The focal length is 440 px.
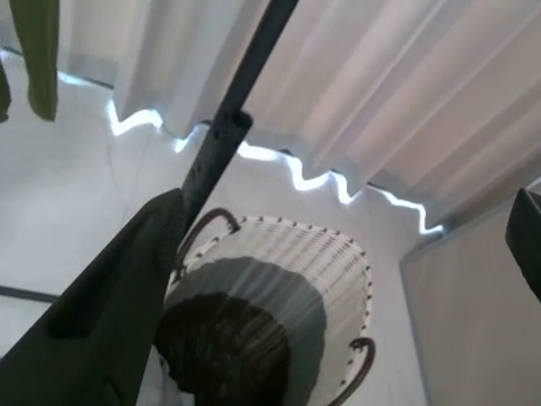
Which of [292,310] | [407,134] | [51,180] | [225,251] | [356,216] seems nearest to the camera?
[225,251]

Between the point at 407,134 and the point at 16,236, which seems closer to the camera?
the point at 16,236

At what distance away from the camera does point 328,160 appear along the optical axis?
4.847 ft

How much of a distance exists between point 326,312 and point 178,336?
360 mm

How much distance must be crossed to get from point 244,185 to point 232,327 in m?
0.491

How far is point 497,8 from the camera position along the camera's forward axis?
1.041 meters

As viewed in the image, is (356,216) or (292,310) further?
(356,216)

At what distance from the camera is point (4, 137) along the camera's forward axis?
1.148 m

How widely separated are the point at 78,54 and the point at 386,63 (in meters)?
0.853

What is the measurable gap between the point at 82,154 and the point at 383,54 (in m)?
0.856

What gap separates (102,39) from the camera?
48.32 inches

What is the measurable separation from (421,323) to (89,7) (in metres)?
1.315

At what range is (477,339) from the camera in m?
1.163

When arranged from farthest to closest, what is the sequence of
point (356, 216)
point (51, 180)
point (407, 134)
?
point (356, 216) → point (407, 134) → point (51, 180)

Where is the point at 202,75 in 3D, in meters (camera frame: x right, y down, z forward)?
(-0.179, -0.342, 1.197)

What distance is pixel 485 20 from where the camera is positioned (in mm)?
1068

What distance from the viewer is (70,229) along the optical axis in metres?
1.092

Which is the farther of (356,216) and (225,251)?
(356,216)

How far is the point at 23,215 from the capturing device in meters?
1.064

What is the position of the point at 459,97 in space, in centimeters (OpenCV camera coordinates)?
(57.1, -32.0, 125.5)

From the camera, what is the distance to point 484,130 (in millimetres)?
1368

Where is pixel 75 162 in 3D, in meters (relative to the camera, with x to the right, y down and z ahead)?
(-0.507, -0.105, 1.190)

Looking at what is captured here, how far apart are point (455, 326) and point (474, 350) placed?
0.097 m
